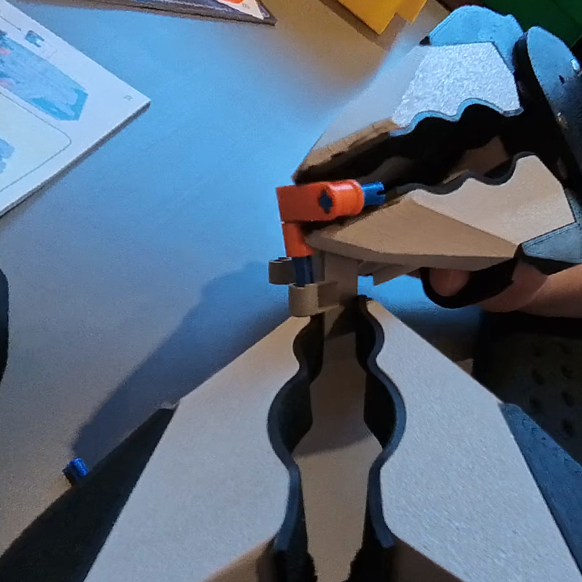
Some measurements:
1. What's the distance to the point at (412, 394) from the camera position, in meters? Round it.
The estimated depth of the point at (412, 394) from the camera is 0.09 m.
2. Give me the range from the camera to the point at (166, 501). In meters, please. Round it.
Relative to the camera, the point at (166, 501) sits at a depth of 0.08 m.
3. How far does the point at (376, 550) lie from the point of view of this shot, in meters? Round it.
In this image, the depth of the point at (376, 550) is roughly 0.07 m.
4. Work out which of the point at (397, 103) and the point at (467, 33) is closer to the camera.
Weighing the point at (397, 103) against the point at (467, 33) for camera distance, the nearer is the point at (397, 103).
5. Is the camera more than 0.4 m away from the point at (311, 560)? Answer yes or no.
no
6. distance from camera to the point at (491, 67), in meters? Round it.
Measured from the camera, the point at (491, 67) is 0.16 m away.
